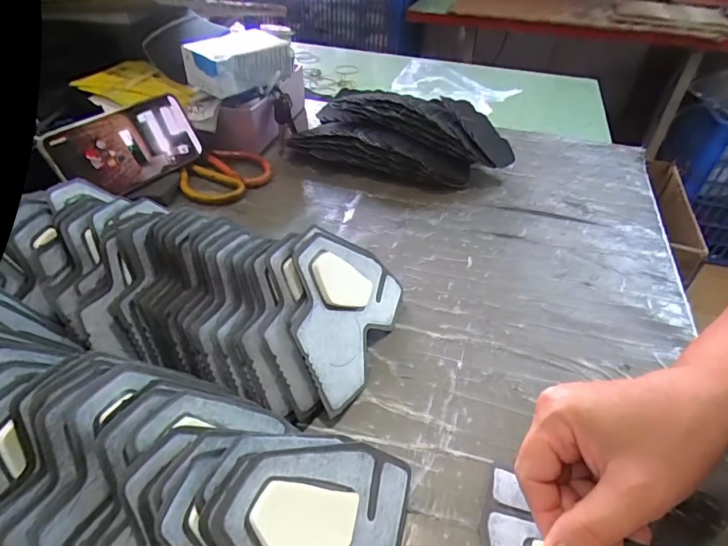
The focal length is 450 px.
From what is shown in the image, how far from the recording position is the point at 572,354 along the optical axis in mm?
342

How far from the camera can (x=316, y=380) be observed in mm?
292

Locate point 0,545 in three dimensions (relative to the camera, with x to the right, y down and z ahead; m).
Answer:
(-0.154, 0.115, 0.191)

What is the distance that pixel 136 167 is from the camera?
1.507 feet

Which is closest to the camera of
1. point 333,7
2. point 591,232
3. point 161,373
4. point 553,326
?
point 161,373

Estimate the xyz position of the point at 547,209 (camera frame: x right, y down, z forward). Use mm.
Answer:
(202, -70, 496)

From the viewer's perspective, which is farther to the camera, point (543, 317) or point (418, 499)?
point (543, 317)

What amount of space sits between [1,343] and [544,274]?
1.306ft

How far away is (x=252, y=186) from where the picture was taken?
493 millimetres

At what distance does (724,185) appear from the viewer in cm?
157.2

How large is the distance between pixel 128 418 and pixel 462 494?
18.8cm

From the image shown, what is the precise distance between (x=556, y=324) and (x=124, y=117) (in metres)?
0.449

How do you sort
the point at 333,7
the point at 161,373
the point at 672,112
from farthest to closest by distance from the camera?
the point at 672,112, the point at 333,7, the point at 161,373

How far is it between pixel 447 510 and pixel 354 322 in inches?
5.30

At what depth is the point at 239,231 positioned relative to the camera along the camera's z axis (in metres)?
0.314

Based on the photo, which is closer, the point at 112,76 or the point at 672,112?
the point at 112,76

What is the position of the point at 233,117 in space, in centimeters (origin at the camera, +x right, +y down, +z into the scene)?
(-14.7, -17.5, 50.8)

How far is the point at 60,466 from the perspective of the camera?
0.682 ft

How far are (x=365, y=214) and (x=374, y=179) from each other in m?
0.064

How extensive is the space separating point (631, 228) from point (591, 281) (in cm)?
10.8

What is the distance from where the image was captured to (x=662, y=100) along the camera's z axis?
2.030 meters

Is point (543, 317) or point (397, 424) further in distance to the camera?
point (543, 317)

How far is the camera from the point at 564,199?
1.676 ft
